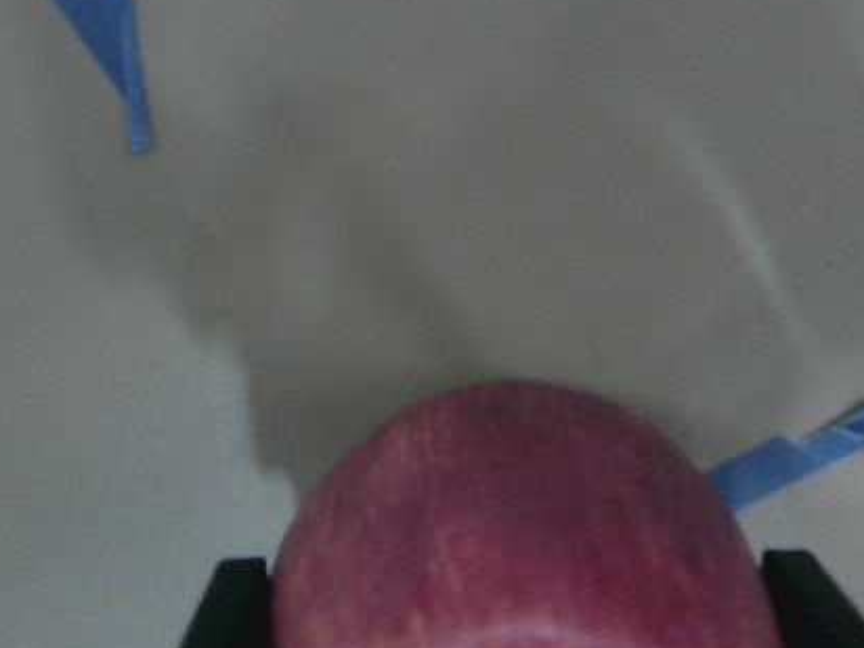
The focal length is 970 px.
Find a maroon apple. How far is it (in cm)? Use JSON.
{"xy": [514, 569], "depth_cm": 12.2}
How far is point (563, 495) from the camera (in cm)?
13.2
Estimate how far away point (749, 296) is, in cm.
14.8
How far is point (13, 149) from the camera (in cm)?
13.9
